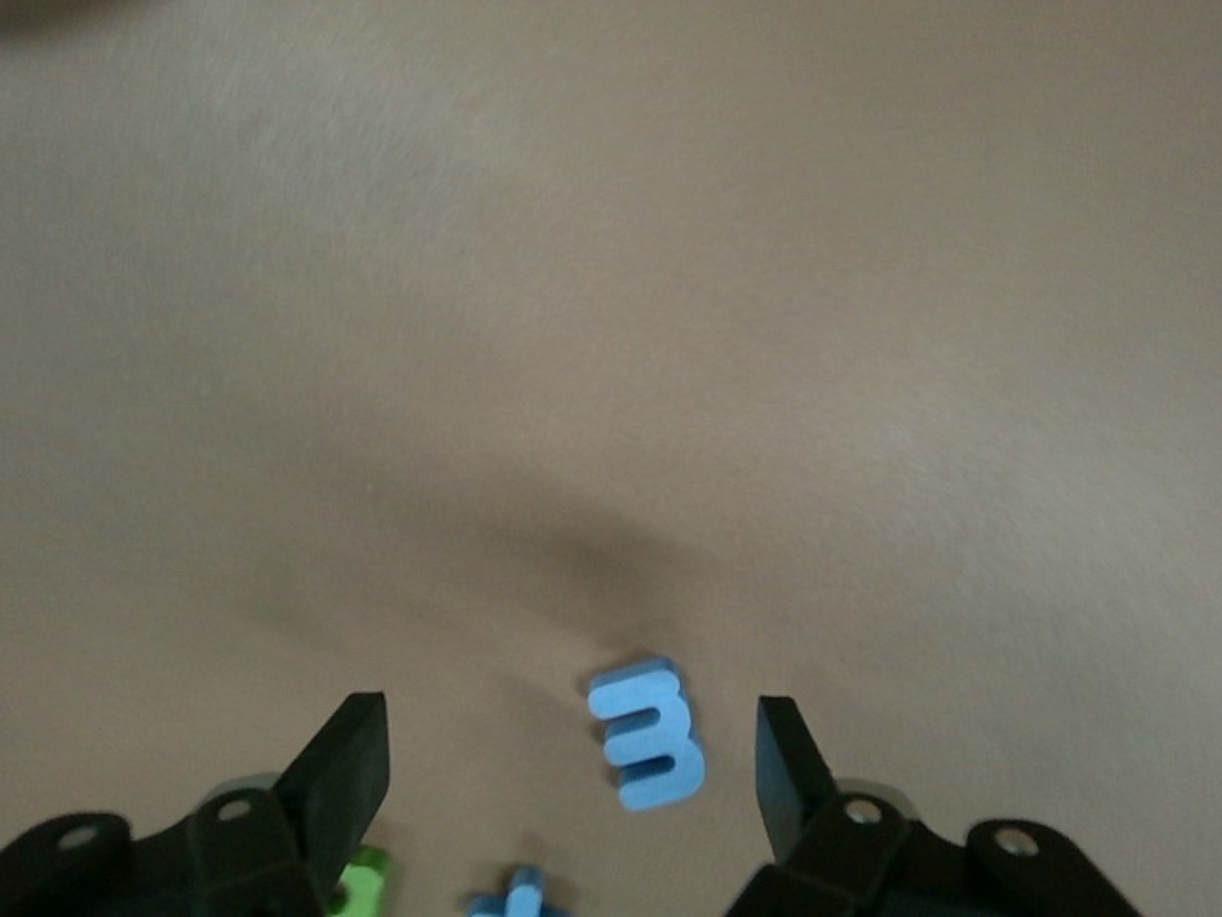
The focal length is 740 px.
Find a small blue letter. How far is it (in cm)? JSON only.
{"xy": [648, 736], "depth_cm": 19.2}
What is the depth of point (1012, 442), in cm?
18.6
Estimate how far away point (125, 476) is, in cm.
18.9
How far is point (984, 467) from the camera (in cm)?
18.7
